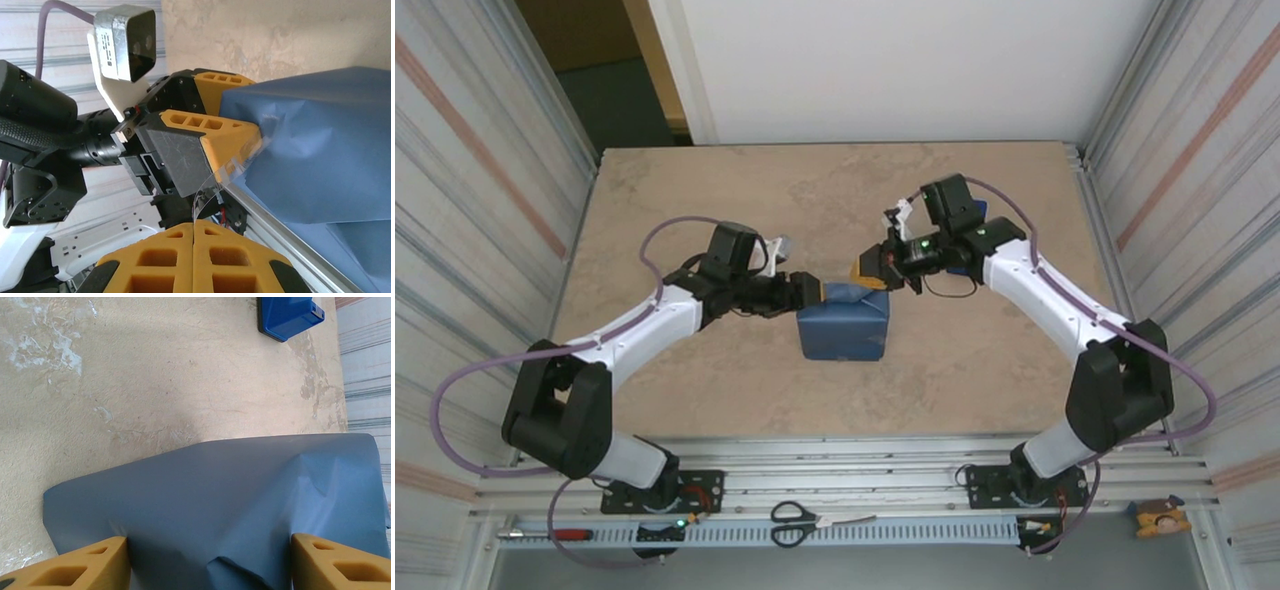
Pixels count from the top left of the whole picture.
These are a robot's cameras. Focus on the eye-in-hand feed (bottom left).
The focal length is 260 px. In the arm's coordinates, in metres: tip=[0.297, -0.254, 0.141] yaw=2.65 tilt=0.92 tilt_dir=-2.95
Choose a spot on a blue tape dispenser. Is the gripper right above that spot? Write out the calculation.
Blue tape dispenser: pixel (287, 312)
Spot straight below the gripper: (207, 546)
Offset right in the image ≈ 0.216 m
Offset up in the image ≈ 0.223 m
Image right, in the arm's axes = (cos(yaw), sin(yaw)) = (cos(2.65), sin(2.65)) = (-0.882, 0.472)
Image up, in the arm's axes = (-sin(yaw), cos(yaw)) = (-0.472, -0.882)
Move = offset right * image right + offset up * image up = 0.216 * (-0.882, 0.472) + 0.223 * (-0.472, -0.882) = (-0.296, -0.095) m
Goal = tip + move = (0.297, -0.254) + (-0.296, -0.095) = (0.001, -0.349) m
Length of the move = sqrt((-0.296)^2 + (-0.095)^2) = 0.311 m
Lined up (within 0.02 m)? 0.311 >= 0.02, so no
